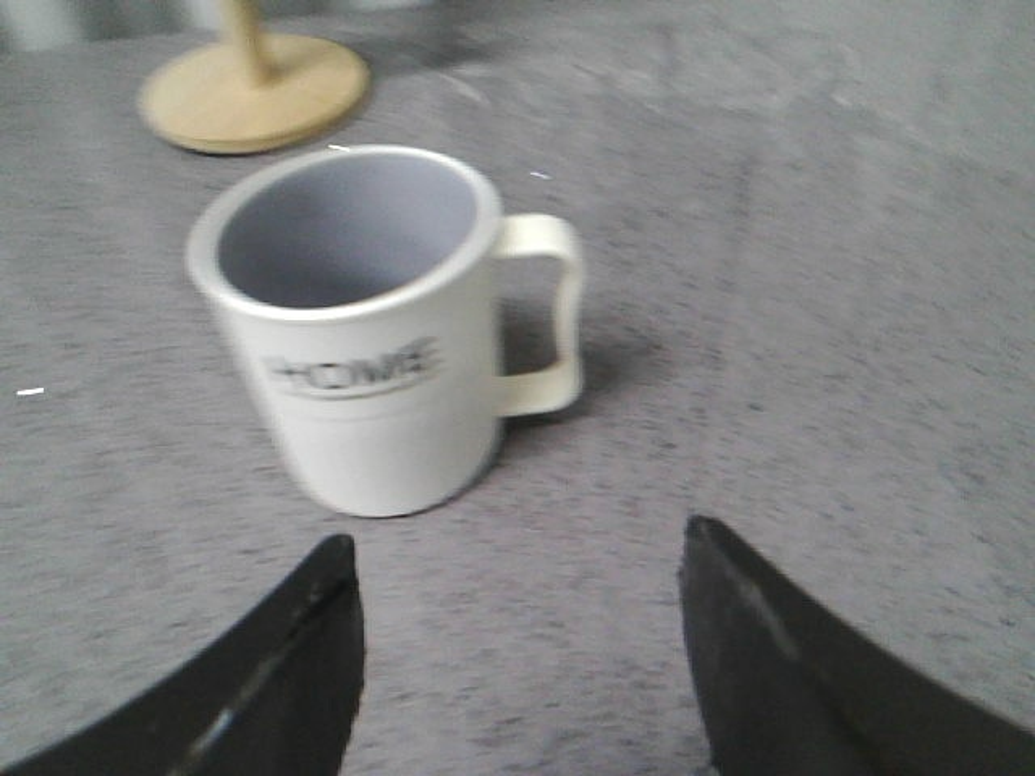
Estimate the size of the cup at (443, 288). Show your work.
Actual size ≈ 10.7 cm
Opposite edges: (249, 388), (569, 225)
Apparent size = sqrt((569 - 249)^2 + (388 - 225)^2) = 359 px
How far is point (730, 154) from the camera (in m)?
0.409
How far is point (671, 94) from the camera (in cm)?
45.7
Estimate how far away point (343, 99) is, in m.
0.455
